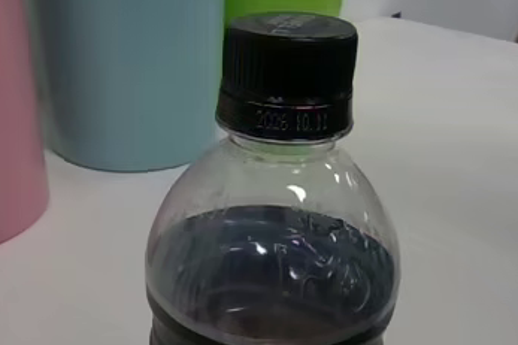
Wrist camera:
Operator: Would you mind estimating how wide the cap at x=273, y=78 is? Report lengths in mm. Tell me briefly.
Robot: The cap at x=273, y=78 has a width of 29 mm.
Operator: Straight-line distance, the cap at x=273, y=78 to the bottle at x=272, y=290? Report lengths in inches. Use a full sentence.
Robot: The vector from the cap at x=273, y=78 to the bottle at x=272, y=290 has a length of 1.8 in.
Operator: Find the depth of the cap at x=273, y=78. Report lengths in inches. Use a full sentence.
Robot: The distance from the camera to the cap at x=273, y=78 is 4.8 in.
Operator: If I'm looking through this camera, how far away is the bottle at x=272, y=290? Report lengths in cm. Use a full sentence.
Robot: Relative to the camera, the bottle at x=272, y=290 sits at a depth of 13.4 cm.
